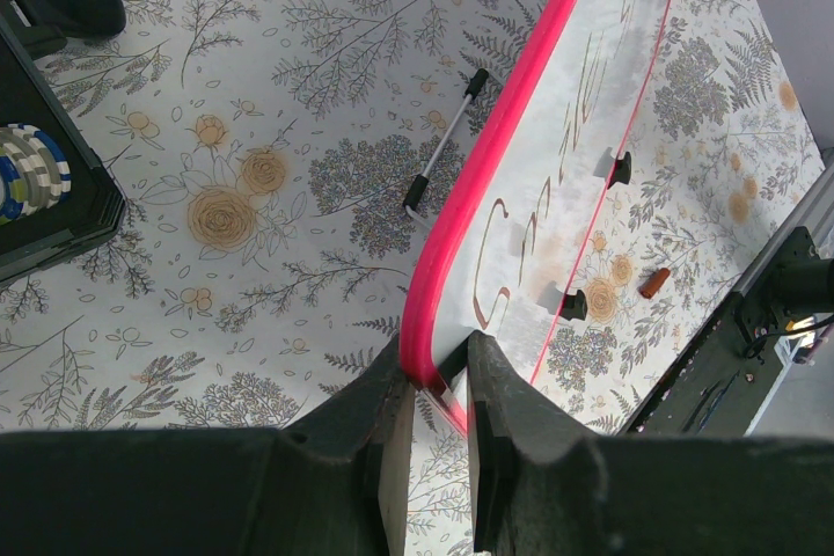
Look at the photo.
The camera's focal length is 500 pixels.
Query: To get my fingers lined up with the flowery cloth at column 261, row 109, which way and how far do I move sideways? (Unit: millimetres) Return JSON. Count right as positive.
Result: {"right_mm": -125}
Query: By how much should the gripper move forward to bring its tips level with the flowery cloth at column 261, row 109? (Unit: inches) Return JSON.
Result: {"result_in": 8.5}
